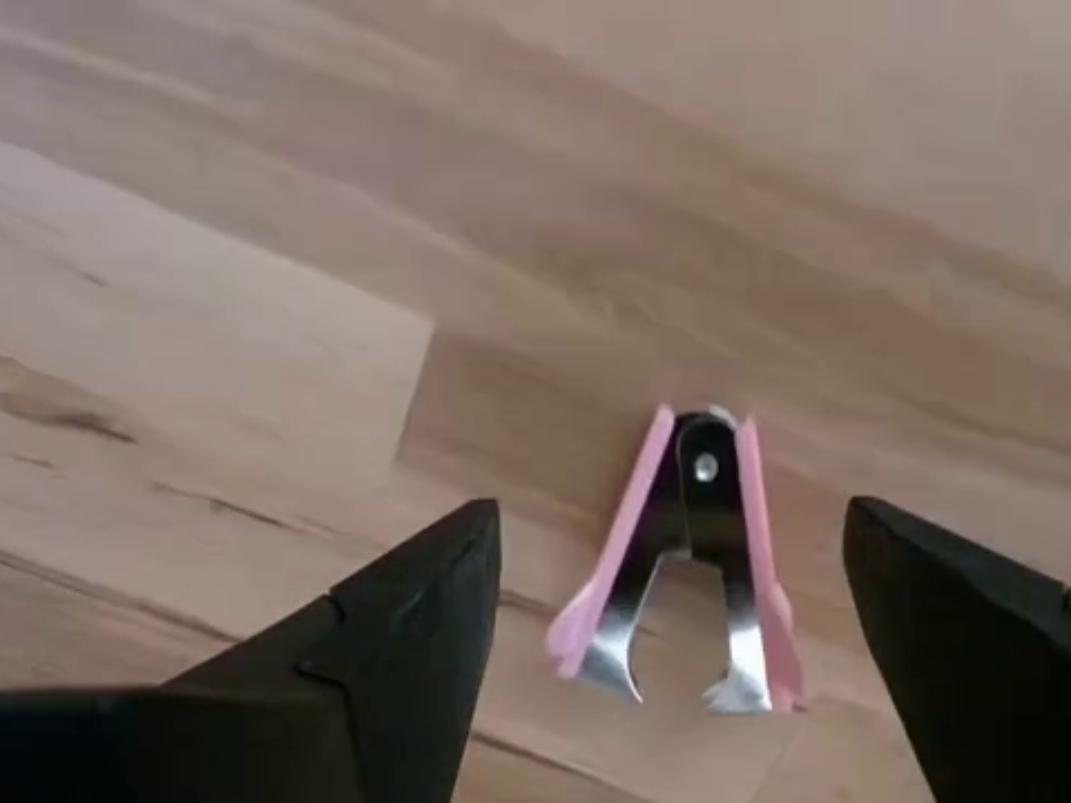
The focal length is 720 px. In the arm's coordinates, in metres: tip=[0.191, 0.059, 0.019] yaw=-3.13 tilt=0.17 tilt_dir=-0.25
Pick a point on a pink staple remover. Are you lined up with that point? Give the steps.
Pink staple remover: at (708, 518)
Spot straight below the gripper: (697, 451)
Gap right in the image ≈ 0.003 m
Gap up in the image ≈ -0.013 m
Image right, in the arm's axes = (cos(yaw), sin(yaw)) = (cos(-3.13), sin(-3.13)) = (-1.000, -0.012)
Image up, in the arm's axes = (-sin(yaw), cos(yaw)) = (0.012, -1.000)
Move = gap right * image right + gap up * image up = 0.003 * (-1.000, -0.012) + (-0.013) * (0.012, -1.000) = (-0.003, 0.013) m
Target = tip + move = (0.191, 0.059) + (-0.003, 0.013) = (0.188, 0.072) m
Length of the move = sqrt((-0.003)^2 + 0.013^2) = 0.013 m
Lined up (within 0.02 m)? 0.013 < 0.02, so yes
